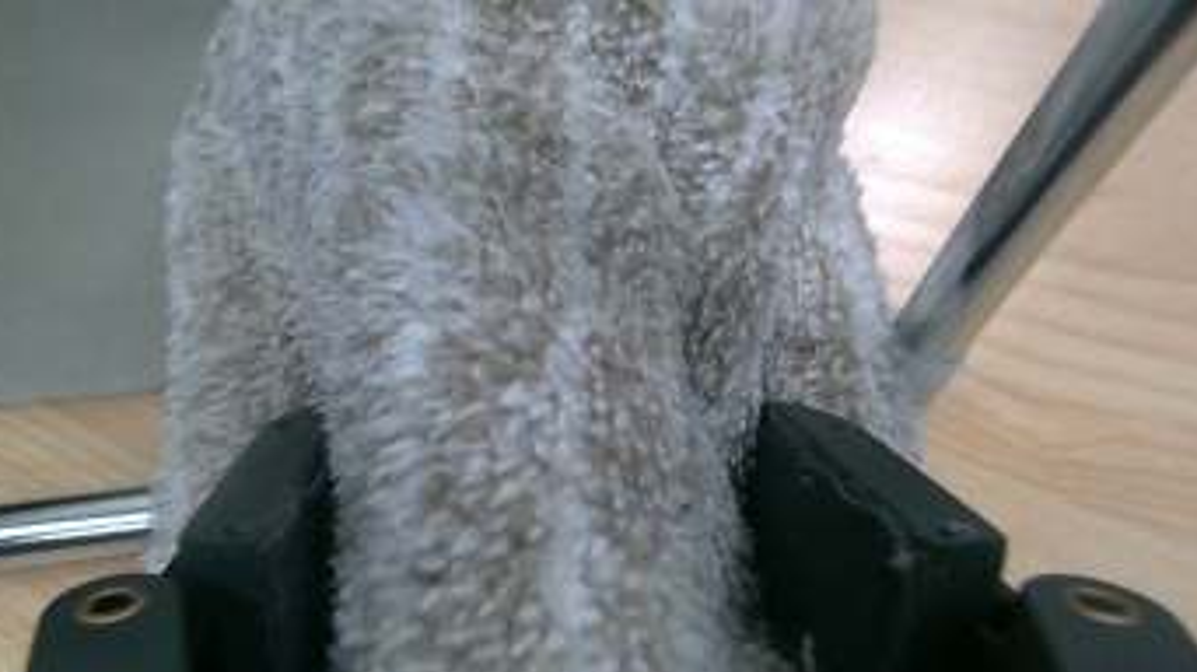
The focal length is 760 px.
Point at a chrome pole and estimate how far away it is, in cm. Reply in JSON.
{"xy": [1149, 36], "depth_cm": 7.9}
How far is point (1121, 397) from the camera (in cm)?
13.6
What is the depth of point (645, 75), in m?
0.095
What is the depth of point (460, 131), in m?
0.092
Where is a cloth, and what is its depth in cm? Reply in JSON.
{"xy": [523, 253], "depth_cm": 8.6}
